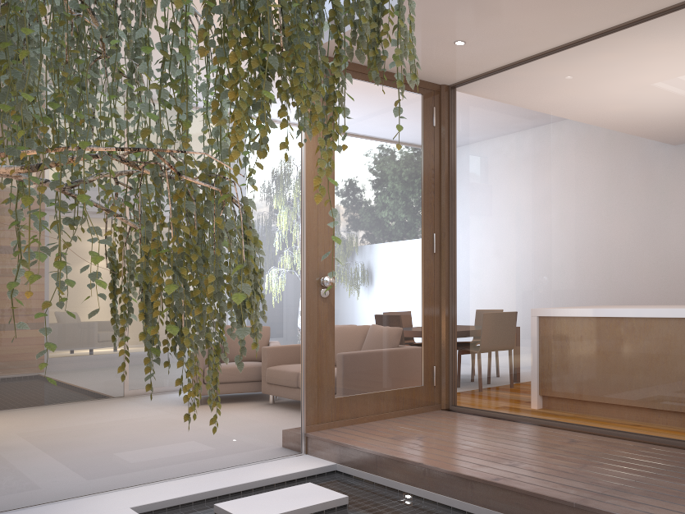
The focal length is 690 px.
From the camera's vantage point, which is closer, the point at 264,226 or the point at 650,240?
the point at 650,240

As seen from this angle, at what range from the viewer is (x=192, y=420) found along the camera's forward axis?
4.36m

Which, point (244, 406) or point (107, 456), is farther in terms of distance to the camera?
point (244, 406)

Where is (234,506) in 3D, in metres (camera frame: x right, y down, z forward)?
(-0.48, 1.21, 3.62)

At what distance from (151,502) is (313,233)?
1810 mm

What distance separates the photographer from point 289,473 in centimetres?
419

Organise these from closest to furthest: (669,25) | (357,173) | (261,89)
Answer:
(261,89)
(669,25)
(357,173)

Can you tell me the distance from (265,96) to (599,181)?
295cm

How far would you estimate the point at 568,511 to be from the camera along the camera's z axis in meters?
2.68

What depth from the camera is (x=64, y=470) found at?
4.05 m

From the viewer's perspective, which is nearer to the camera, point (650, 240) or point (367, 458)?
point (650, 240)

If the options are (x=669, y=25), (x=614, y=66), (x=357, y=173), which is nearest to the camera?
(x=669, y=25)

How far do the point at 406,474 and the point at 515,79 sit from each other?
2.70 m

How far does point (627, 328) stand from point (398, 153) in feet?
7.14

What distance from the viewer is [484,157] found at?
195 inches

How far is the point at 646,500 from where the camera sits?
256 cm

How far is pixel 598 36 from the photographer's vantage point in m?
4.05

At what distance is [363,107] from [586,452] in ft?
9.27

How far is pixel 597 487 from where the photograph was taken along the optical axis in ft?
9.24

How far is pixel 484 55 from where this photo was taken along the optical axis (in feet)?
15.2

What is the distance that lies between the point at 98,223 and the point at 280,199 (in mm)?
998

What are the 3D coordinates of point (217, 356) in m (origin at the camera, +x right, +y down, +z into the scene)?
(-0.36, 0.31, 2.34)

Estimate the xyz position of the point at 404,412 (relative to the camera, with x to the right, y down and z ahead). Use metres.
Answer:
(0.45, 1.12, 5.03)
